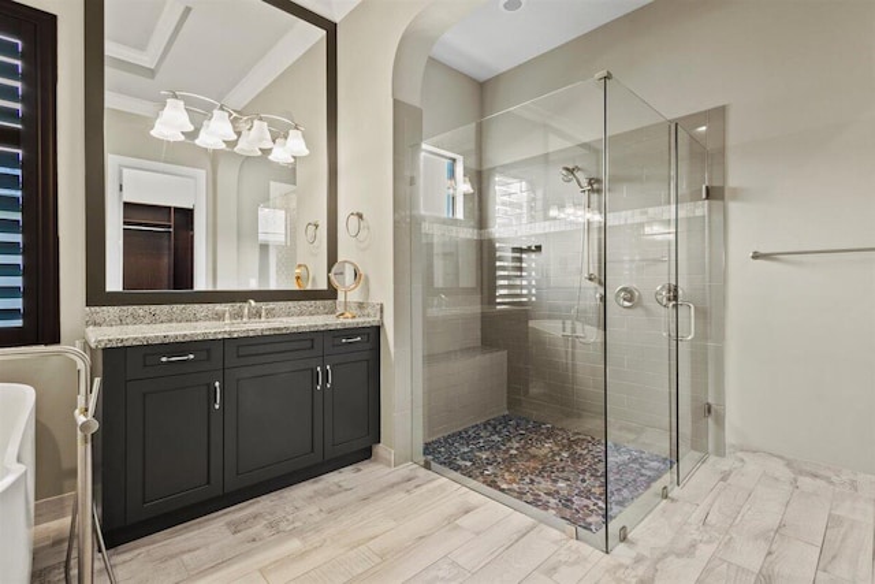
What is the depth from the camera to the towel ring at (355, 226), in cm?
294.2
